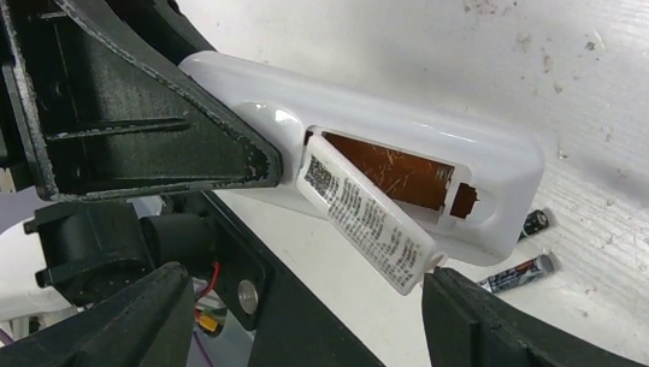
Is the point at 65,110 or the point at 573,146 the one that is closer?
the point at 65,110

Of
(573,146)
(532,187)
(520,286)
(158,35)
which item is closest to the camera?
(532,187)

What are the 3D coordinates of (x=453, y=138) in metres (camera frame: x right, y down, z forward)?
(0.040, -0.014, 0.165)

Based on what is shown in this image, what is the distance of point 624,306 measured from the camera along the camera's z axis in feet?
0.750

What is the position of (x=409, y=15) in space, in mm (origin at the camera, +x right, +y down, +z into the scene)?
(50, -99, 314)

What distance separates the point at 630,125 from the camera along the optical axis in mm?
225

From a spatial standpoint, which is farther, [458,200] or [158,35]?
[158,35]

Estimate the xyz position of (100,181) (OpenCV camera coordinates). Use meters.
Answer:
(-0.082, -0.001, 0.191)

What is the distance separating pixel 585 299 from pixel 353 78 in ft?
0.640

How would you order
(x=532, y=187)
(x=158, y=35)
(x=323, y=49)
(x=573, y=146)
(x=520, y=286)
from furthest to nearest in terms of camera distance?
1. (x=323, y=49)
2. (x=520, y=286)
3. (x=573, y=146)
4. (x=158, y=35)
5. (x=532, y=187)

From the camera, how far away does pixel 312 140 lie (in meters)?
0.174

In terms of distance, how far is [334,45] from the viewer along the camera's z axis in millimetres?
366

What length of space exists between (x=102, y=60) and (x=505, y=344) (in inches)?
6.09

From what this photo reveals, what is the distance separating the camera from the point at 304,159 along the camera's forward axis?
17.7 centimetres

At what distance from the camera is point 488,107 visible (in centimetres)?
27.7

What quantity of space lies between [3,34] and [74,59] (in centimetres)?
2.4

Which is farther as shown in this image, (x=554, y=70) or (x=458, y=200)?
(x=554, y=70)

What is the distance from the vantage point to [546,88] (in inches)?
9.95

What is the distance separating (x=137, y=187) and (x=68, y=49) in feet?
0.170

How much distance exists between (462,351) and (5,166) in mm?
159

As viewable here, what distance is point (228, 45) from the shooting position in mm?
473

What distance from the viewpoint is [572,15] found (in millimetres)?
242

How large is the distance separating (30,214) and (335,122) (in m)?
0.646
